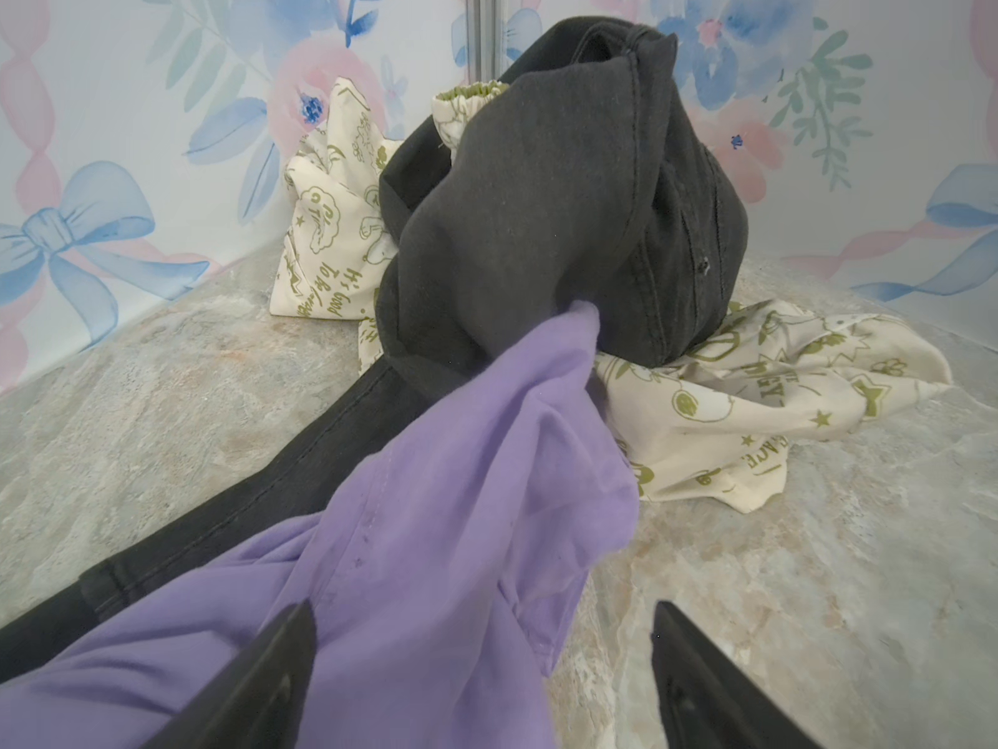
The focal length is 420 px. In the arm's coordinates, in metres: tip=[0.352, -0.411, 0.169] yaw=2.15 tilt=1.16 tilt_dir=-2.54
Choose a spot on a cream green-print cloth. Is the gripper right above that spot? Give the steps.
Cream green-print cloth: at (337, 245)
Spot straight below the gripper: (486, 686)
Error right in the picture ≈ -0.107 m
Error up in the picture ≈ 0.257 m
Picture right, in the arm's axes = (cos(yaw), sin(yaw)) = (cos(2.15), sin(2.15)) = (-0.547, 0.837)
Picture up, in the arm's axes = (-sin(yaw), cos(yaw)) = (-0.837, -0.547)
Move = error right × picture right + error up × picture up = -0.107 × (-0.547, 0.837) + 0.257 × (-0.837, -0.547) = (-0.157, -0.230) m
Target = tip + move = (0.352, -0.411) + (-0.157, -0.230) = (0.195, -0.641) m
Length of the move = √((-0.157)² + (-0.230)²) = 0.278 m
Lined up (within 0.02 m)? 0.278 ≥ 0.02, so no
